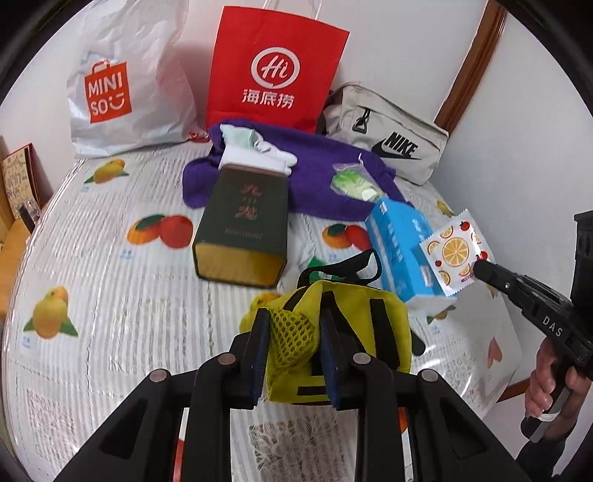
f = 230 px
Looking at this photo, is pixel (178, 144) or the yellow pouch located at (355, 315) farther from where the picture was taken?

Pixel (178, 144) is further away.

From where this photo was taken, how far away is pixel (354, 100)?

Estimated at 40.4cm.

Guess how far pixel (351, 93) is from the lens.

Looks like 39.9cm.

Where along the depth axis is pixel (217, 166), counting from the camera?

27.2cm or so.

Looking at this photo, what's the depth of pixel (244, 116)?

The camera is 37.3cm from pixel (244, 116).

Along the viewing direction, how far away is pixel (320, 191)?

Somewhere near 29.2cm.

How far would I have to move to get from the yellow pouch located at (355, 315) to pixel (178, 144) in a straight line?

It's about 40.4cm.

